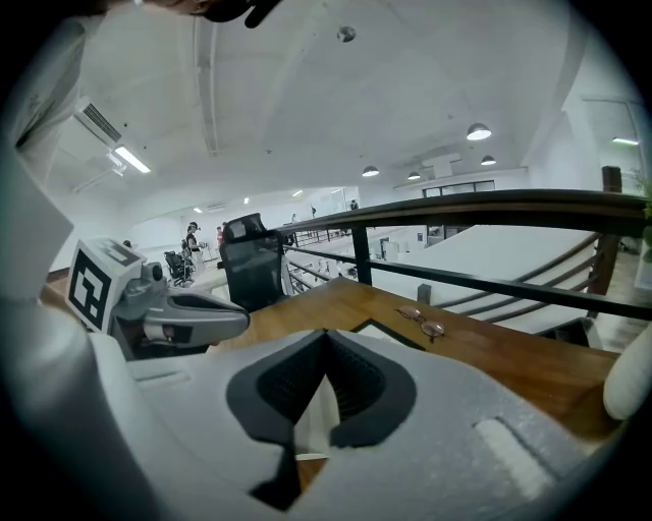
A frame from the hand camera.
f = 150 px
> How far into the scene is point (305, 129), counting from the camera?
I'd say 305.1 cm.
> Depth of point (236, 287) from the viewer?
Roughly 100.3 cm.
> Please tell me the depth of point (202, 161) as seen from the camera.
Roughly 271.0 cm.
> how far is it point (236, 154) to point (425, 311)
My estimate is 445.9 cm.
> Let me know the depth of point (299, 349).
Approximately 7.5 cm.
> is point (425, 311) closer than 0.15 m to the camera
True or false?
False.
